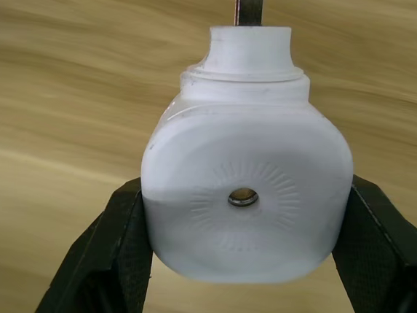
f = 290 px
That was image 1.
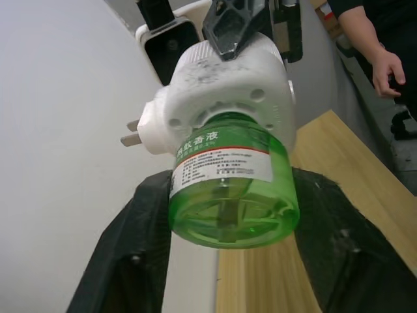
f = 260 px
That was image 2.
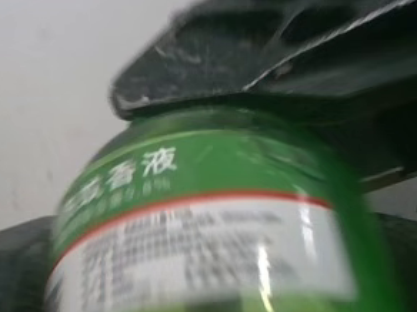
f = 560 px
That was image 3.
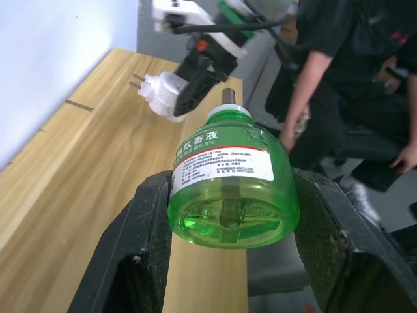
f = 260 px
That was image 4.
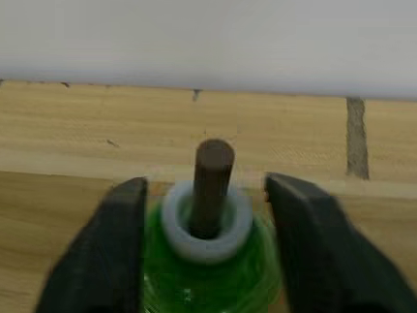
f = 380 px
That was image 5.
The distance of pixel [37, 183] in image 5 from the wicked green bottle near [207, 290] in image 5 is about 85 millimeters.
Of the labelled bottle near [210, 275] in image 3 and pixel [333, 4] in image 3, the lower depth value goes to the labelled bottle near [210, 275] in image 3.
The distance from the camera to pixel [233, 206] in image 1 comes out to 76 millimeters.
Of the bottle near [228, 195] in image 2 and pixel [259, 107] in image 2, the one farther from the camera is pixel [259, 107] in image 2.
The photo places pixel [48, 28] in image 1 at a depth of 145 millimeters.
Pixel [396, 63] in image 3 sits 77 millimeters from the camera.
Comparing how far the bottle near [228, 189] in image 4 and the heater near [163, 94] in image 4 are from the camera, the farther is the heater.
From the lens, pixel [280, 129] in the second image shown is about 105 millimeters away.
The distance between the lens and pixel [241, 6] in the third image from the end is 83 millimeters.
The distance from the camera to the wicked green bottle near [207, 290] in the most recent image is 93 millimeters.
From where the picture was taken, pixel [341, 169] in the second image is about 382 millimeters away.
